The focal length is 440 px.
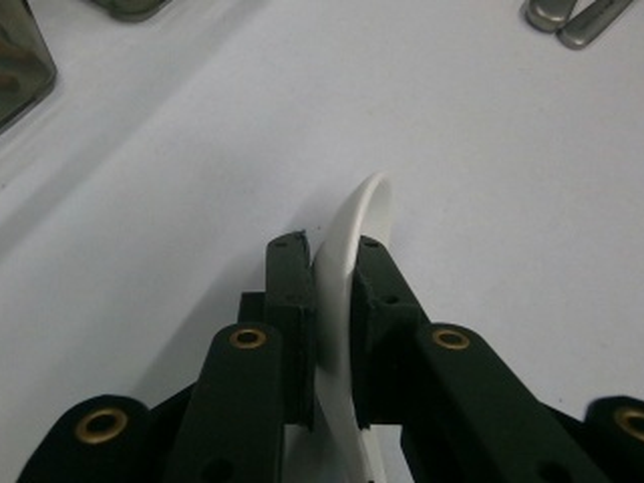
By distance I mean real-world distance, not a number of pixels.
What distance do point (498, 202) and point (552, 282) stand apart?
31mm

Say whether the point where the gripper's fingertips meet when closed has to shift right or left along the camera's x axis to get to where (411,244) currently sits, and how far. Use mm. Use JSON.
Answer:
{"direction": "right", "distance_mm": 28}

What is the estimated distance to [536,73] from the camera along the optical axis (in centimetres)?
18.5

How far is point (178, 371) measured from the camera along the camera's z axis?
0.110m

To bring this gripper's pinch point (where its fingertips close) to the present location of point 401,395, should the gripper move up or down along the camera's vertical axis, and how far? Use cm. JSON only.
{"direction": "down", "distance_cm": 1.9}

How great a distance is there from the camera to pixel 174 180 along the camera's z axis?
0.133 meters

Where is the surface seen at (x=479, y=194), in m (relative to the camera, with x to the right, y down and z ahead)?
(0.053, -0.016, 0.153)

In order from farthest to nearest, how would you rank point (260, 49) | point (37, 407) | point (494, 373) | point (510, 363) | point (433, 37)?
1. point (433, 37)
2. point (260, 49)
3. point (510, 363)
4. point (37, 407)
5. point (494, 373)

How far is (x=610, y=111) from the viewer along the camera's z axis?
7.20 inches

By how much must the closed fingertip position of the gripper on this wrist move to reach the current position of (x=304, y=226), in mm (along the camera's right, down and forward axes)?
(-5, -12, 21)

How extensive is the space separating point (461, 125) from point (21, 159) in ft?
0.491

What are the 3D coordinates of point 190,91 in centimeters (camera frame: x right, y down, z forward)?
(-4.6, -5.2, 14.9)

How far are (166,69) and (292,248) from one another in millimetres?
97

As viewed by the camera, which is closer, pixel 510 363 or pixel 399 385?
pixel 399 385

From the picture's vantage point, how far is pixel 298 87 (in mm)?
159

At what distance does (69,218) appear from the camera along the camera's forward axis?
0.121m

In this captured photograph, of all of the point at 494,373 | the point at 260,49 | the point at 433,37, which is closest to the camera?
the point at 494,373

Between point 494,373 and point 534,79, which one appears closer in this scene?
point 494,373

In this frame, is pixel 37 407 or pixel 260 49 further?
pixel 260 49

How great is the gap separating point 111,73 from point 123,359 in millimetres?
100

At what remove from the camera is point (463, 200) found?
5.94 inches

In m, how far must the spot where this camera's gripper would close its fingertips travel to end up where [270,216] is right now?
0.030

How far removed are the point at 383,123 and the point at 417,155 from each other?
1.7 centimetres

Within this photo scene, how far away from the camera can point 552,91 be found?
0.597 feet

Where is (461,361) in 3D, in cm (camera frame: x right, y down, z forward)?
(2.0, 1.8, 6.6)

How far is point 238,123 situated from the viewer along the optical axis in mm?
147
